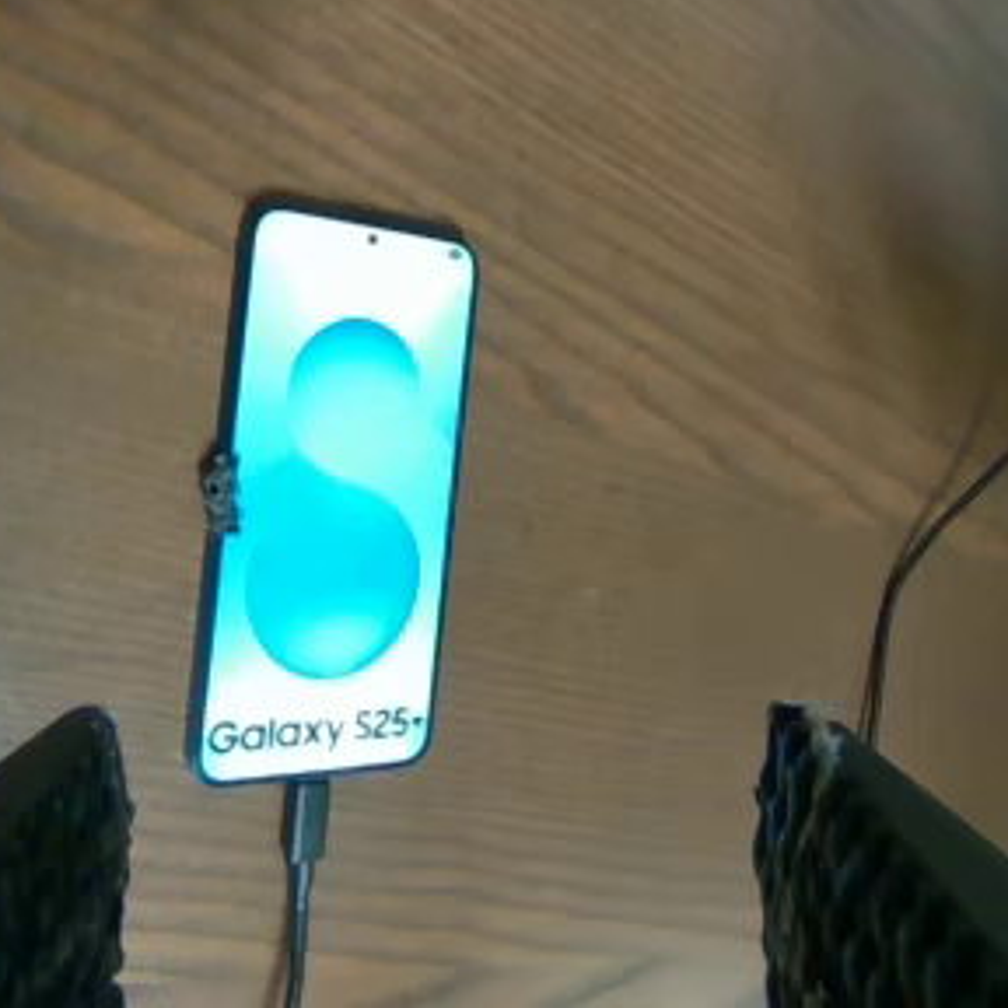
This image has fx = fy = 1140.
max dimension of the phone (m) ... 0.159
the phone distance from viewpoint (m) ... 0.320
